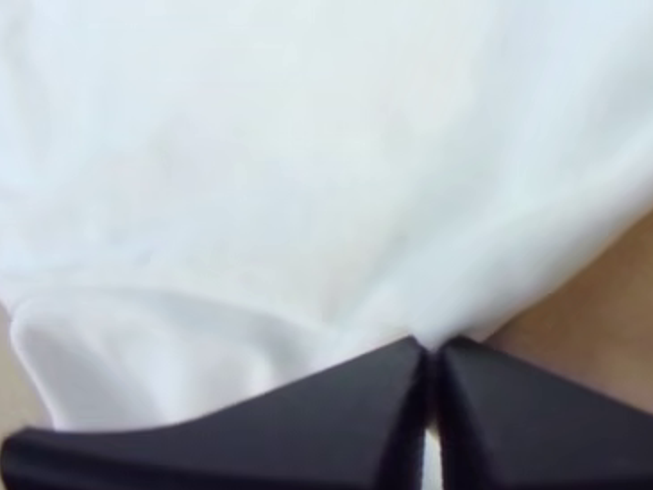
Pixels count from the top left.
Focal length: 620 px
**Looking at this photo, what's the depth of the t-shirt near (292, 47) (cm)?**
14.5

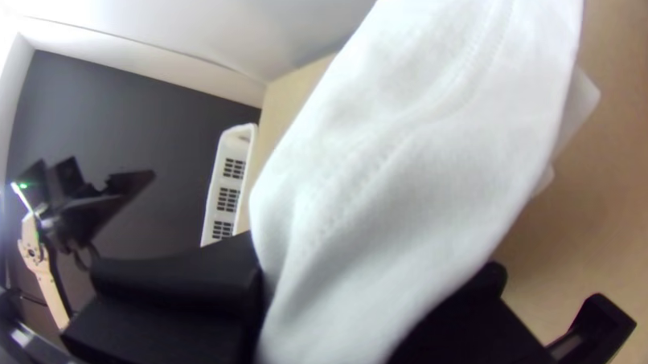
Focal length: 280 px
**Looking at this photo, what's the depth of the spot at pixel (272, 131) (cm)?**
68.5

